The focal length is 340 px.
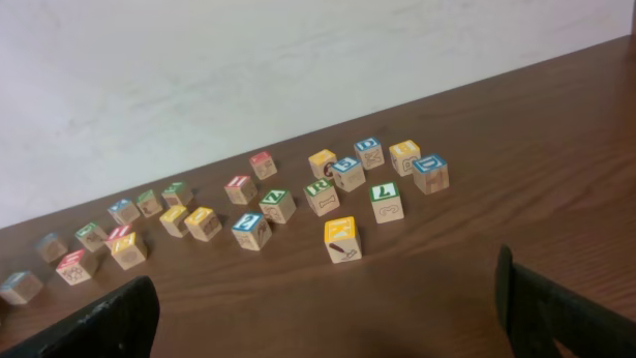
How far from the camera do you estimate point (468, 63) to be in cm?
58.6

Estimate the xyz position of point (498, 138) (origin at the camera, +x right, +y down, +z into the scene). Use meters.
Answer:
(0.235, -0.053, 0.433)

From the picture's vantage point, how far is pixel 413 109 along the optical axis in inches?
22.91

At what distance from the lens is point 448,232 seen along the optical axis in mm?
326

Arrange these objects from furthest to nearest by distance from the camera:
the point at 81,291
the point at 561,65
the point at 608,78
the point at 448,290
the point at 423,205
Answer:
the point at 561,65 → the point at 608,78 → the point at 81,291 → the point at 423,205 → the point at 448,290

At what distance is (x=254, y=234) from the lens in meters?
0.38

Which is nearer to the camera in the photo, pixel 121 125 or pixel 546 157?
pixel 546 157

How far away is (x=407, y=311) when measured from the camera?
0.27 meters

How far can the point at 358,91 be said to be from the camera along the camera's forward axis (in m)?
0.60

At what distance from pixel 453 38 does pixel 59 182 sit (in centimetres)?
77.2

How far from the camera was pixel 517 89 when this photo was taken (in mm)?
531

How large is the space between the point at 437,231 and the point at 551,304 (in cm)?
26.7

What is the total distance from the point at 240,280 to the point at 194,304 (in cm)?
5.1

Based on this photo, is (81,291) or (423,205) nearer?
(423,205)

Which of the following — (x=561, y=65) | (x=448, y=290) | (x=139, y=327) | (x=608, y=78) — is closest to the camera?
(x=139, y=327)

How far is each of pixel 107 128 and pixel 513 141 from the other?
649mm

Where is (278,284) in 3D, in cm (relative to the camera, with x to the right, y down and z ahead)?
(-3.9, 10.4, 33.4)

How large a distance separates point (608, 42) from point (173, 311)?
2.597 feet

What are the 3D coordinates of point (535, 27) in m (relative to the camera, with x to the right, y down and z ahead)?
(0.369, -0.258, 0.564)

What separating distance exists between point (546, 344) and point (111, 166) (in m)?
0.71

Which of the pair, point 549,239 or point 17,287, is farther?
point 17,287

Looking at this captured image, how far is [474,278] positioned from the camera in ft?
0.90

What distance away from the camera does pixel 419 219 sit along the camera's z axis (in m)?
0.35
